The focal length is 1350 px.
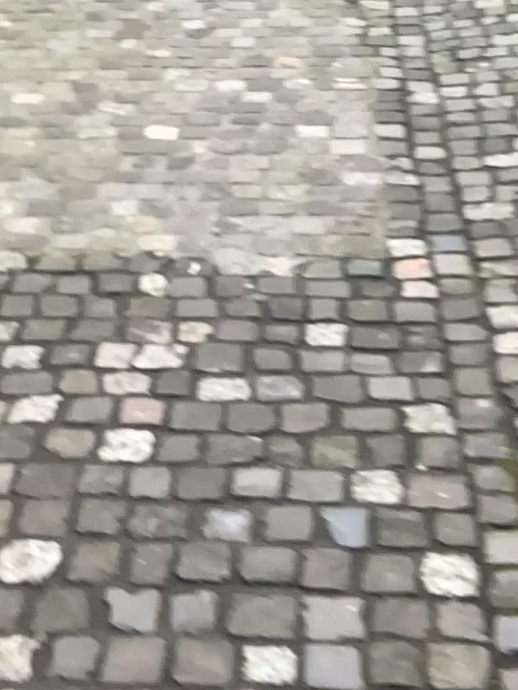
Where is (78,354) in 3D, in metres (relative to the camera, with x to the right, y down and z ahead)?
(-0.36, 0.02, 2.72)

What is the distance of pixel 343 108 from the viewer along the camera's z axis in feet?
12.8

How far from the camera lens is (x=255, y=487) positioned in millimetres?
2361

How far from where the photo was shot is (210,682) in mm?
1970

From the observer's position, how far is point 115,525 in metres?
2.27

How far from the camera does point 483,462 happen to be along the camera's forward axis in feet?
7.96

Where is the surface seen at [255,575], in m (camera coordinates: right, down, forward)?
(-0.01, 0.37, 2.17)

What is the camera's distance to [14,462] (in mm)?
2414

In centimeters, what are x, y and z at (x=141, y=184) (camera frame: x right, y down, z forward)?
(-30, -41, 346)

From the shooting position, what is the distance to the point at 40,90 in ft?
13.3

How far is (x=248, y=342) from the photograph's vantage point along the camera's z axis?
2.77 m

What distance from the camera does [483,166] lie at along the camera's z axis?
11.6 feet
